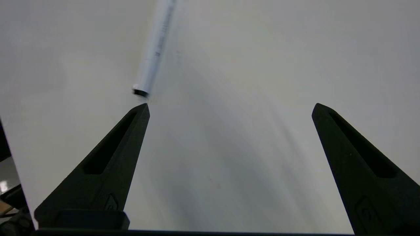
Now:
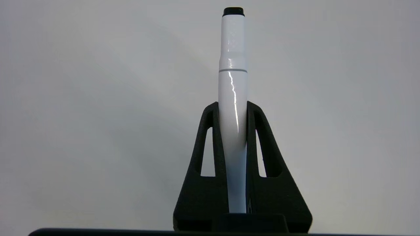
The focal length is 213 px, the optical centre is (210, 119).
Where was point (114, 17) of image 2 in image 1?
out of view
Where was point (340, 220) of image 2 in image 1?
[289, 131]
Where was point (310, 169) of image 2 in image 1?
[280, 84]
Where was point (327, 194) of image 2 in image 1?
[287, 108]
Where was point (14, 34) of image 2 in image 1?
out of view
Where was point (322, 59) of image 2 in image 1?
out of view
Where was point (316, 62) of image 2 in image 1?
out of view
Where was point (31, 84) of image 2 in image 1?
out of view
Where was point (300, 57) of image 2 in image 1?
out of view
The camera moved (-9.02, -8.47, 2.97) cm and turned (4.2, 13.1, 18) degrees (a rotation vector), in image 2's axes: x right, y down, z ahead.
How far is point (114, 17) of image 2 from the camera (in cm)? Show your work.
Same point in image 1: out of view, so can't triangulate
Estimated depth ≈ 26.7 cm
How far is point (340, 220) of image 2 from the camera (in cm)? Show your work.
Same point in image 1: (289, 131)
Lens distortion: small
With the camera's turn undone = (289, 131) rotated by (-4.2, -13.1, -18) degrees = (240, 129)
Disparity in x = 240 - 340 = -100 px
Pixels from centre = 240 - 210 = 30 px
Depth = (focal length × move right - pixels from centre × move ahead) / disparity = (213 × (-9.02) - 30 × 2.97) / (-100) = (-1921.26 - 89.1) / (-100) = -2010.36 / (-100) = 20.1 cm
